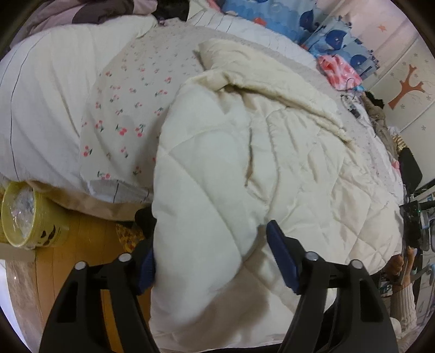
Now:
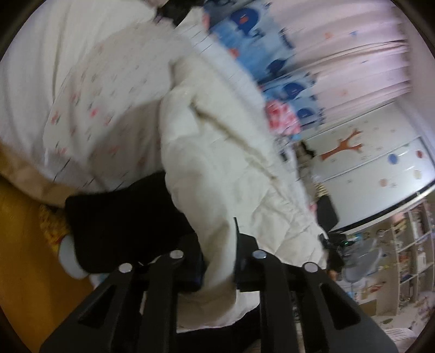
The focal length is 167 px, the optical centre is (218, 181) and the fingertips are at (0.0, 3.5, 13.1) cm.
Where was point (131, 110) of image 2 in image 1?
[163, 112]
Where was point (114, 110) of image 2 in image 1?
[144, 119]
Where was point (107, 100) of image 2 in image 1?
[134, 114]
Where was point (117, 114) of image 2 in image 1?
[149, 121]
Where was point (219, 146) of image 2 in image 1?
[277, 118]
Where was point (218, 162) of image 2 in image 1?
[282, 136]
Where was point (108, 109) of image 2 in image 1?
[137, 121]
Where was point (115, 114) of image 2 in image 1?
[147, 123]
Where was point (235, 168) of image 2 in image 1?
[303, 138]
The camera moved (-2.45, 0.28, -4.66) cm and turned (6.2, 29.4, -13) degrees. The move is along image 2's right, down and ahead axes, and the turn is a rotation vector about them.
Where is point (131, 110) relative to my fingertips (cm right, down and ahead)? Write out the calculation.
Same point in image 1: (163, 112)
Lens distortion: too large to triangulate
Depth ≈ 21.2 cm
Right of the camera ≈ -13.3 cm
Down from the camera ≈ -10.8 cm
From the fingertips = (right, down, depth) - fingertips = (-13.3, -10.8, 21.2) - (0.0, 3.5, 13.1) = (-13.3, -14.3, 8.1) cm
Would the fingertips close on that exact spot? no
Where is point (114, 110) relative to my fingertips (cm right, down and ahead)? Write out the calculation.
Same point in image 1: (144, 119)
Lens distortion: too large to triangulate
Depth ≈ 18.8 cm
Right of the camera ≈ -14.8 cm
Down from the camera ≈ -10.1 cm
From the fingertips = (right, down, depth) - fingertips = (-14.8, -10.1, 18.8) - (0.0, 3.5, 13.1) = (-14.8, -13.6, 5.7) cm
Would the fingertips close on that exact spot? no
